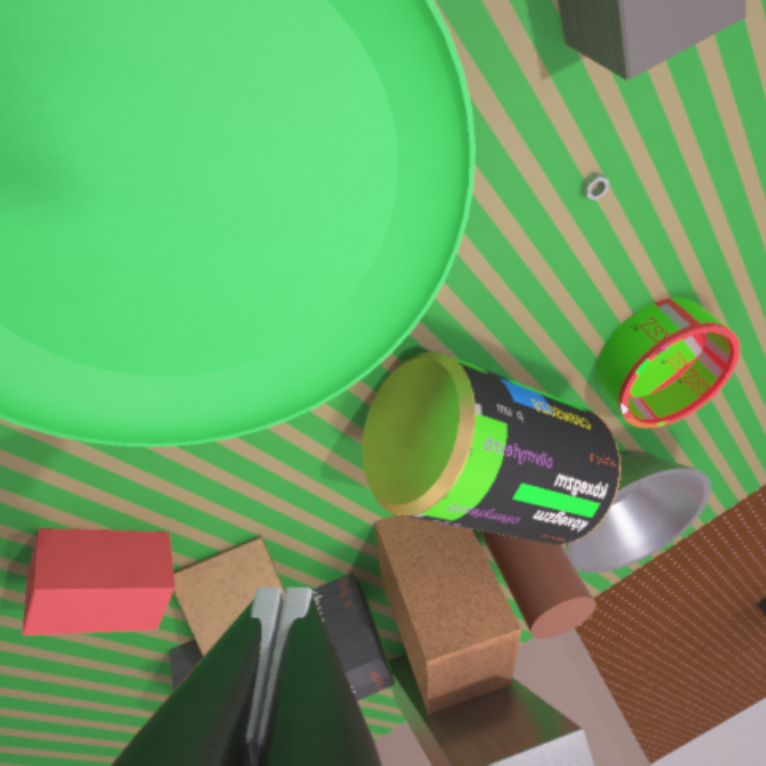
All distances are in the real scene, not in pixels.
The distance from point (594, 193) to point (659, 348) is 9 cm.
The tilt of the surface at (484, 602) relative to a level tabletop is 90°.
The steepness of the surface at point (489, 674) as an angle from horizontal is 0°.
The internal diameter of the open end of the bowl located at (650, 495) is 9 cm.
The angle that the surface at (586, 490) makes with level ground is 28°.
